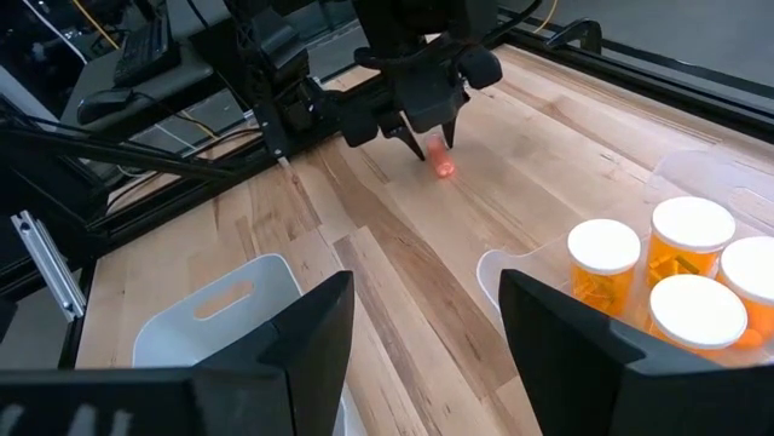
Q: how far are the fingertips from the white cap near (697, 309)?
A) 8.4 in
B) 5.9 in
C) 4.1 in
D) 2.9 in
B) 5.9 in

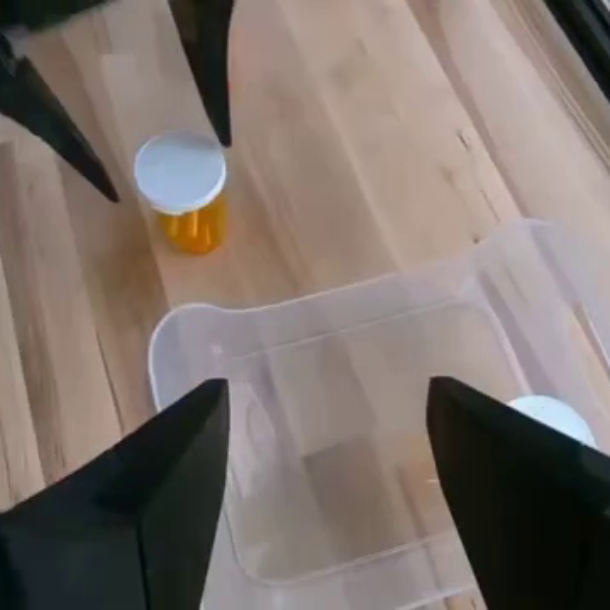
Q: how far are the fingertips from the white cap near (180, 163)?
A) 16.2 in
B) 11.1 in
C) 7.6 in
C) 7.6 in

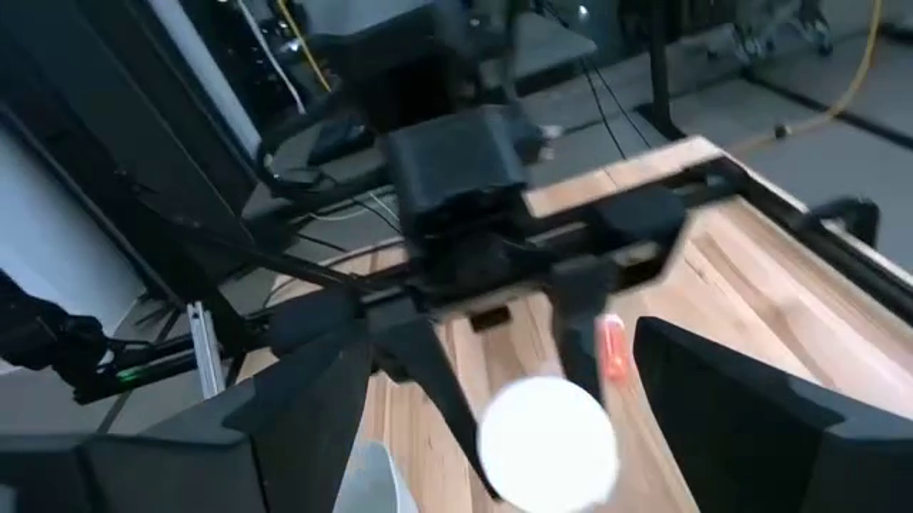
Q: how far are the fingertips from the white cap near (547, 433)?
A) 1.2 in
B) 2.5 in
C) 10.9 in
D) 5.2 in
B) 2.5 in

